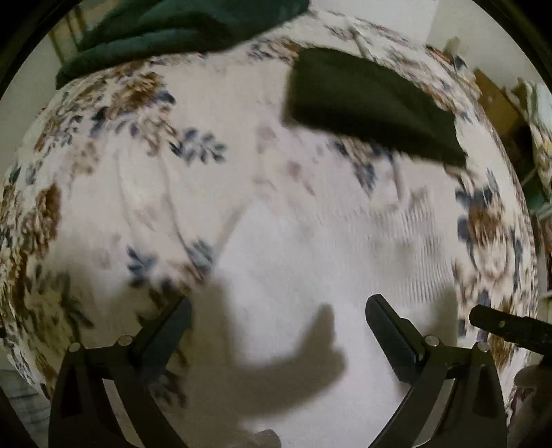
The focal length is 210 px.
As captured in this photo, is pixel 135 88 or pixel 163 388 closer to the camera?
pixel 163 388

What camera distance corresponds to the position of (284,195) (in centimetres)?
23.6

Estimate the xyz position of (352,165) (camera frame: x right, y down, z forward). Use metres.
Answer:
(0.103, -0.090, 0.258)

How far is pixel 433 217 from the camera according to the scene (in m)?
0.230

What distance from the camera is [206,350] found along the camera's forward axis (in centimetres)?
17.0

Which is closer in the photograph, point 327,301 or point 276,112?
point 327,301

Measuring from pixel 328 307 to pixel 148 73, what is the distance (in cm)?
61.2

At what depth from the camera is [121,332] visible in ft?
0.543

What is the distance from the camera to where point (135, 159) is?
245mm

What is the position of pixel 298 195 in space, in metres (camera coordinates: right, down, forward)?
(0.026, -0.043, 0.237)

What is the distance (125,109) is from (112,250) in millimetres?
304

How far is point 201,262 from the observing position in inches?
7.95

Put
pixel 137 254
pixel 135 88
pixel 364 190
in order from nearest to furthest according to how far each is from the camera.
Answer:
pixel 137 254
pixel 364 190
pixel 135 88

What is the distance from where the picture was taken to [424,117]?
10.40 inches

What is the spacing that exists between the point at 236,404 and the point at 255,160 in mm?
276

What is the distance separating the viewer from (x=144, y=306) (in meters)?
0.181

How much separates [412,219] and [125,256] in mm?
356
